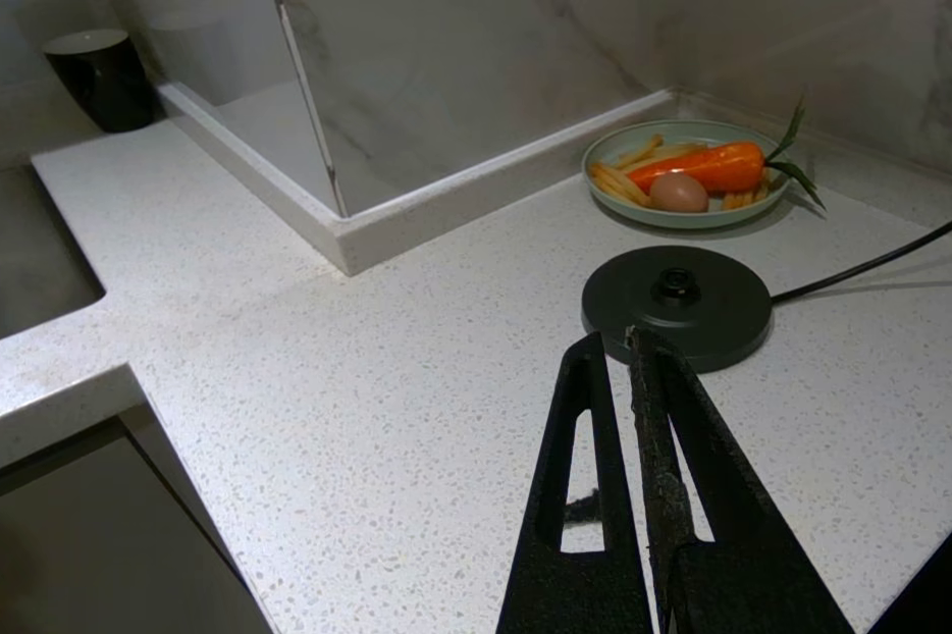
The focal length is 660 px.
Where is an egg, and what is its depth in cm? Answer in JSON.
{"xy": [680, 195], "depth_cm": 56.2}
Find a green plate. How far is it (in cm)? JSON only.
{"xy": [685, 130], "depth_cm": 65.5}
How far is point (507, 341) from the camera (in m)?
0.48
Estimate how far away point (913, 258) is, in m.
0.53
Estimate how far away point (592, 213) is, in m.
0.61
